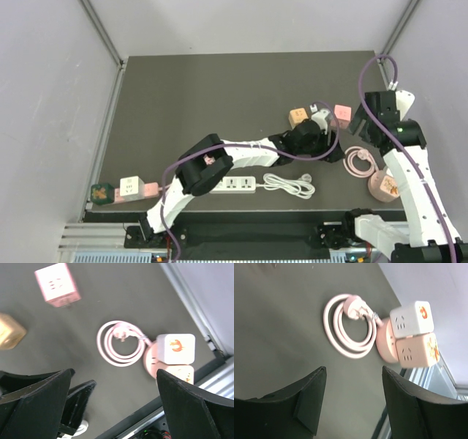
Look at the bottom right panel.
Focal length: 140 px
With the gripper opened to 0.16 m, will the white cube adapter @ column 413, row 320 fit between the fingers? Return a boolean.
true
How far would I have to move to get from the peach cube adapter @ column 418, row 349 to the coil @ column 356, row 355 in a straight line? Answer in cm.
11.0 cm
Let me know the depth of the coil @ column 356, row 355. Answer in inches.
9.9 in
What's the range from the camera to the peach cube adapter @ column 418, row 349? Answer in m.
0.249 m
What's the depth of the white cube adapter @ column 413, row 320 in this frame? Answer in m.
0.247 m
